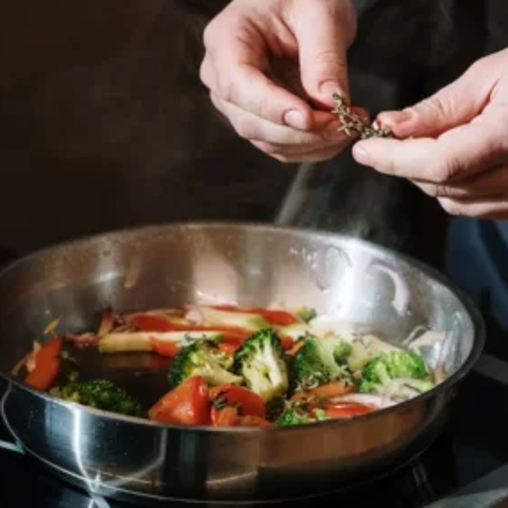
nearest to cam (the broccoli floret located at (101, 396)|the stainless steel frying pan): the broccoli floret
